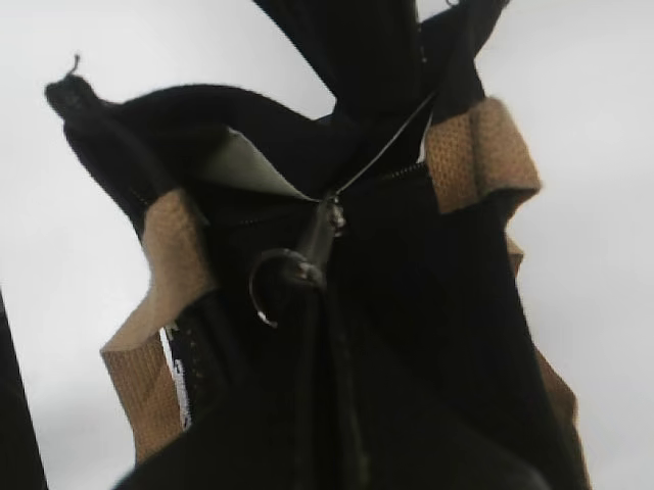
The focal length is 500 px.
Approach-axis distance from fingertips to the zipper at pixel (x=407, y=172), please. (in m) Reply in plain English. In the pointing direction, the distance still to close between the jaws and the zipper at pixel (x=407, y=172) is 0.025 metres.
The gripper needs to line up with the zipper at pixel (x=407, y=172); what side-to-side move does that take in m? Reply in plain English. The off-center distance of the zipper at pixel (x=407, y=172) from the gripper centerline is 0.022 metres to the right.
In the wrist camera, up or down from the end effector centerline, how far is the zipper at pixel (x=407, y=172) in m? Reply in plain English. In the wrist view, the vertical jog that puts the tool tip in line with the zipper at pixel (x=407, y=172) is 0.032 metres up.
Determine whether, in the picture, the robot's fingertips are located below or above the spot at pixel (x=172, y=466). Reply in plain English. In the picture, the robot's fingertips are above the spot at pixel (x=172, y=466).
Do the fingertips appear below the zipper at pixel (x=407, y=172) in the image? Yes.
